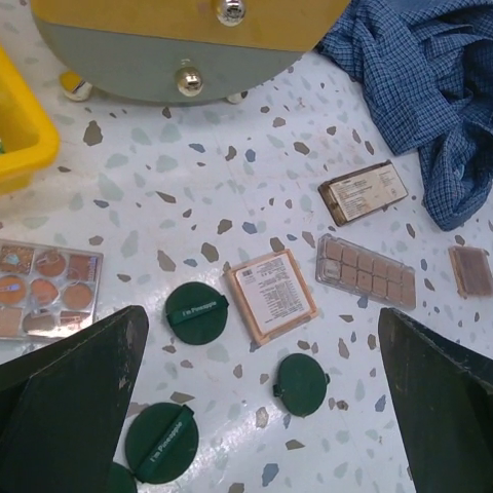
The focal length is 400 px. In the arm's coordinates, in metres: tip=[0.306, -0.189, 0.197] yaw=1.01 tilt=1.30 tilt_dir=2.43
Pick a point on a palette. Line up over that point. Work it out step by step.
Palette: at (38, 288)
Going straight down, the gripper lands at: (150, 371)
Error right in the picture ≈ -0.084 m
Error up in the picture ≈ 0.049 m
Picture right, in the arm's axes = (cos(yaw), sin(yaw)) = (cos(1.01), sin(1.01)) = (0.532, 0.847)
Picture up, in the arm's axes = (-sin(yaw), cos(yaw)) = (-0.847, 0.532)
Move = error right * picture right + error up * picture up = -0.084 * (0.532, 0.847) + 0.049 * (-0.847, 0.532) = (-0.086, -0.045) m
Target = tip + move = (0.306, -0.189) + (-0.086, -0.045) = (0.220, -0.234) m
Length of the move = sqrt((-0.086)^2 + (-0.045)^2) = 0.097 m
Lined up to begin with (within 0.02 m)? 0.097 >= 0.02, so no
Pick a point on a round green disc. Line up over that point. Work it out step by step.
Round green disc: at (155, 420)
Going straight down, the gripper lands at: (150, 371)
Error right in the picture ≈ 0.007 m
Error up in the picture ≈ -0.033 m
Picture right, in the arm's axes = (cos(yaw), sin(yaw)) = (cos(1.01), sin(1.01)) = (0.532, 0.847)
Picture up, in the arm's axes = (-sin(yaw), cos(yaw)) = (-0.847, 0.532)
Move = error right * picture right + error up * picture up = 0.007 * (0.532, 0.847) + (-0.033) * (-0.847, 0.532) = (0.032, -0.012) m
Target = tip + move = (0.306, -0.189) + (0.032, -0.012) = (0.338, -0.201) m
Length of the move = sqrt(0.032^2 + (-0.012)^2) = 0.034 m
Lined up to begin with (within 0.02 m)? 0.034 >= 0.02, so no
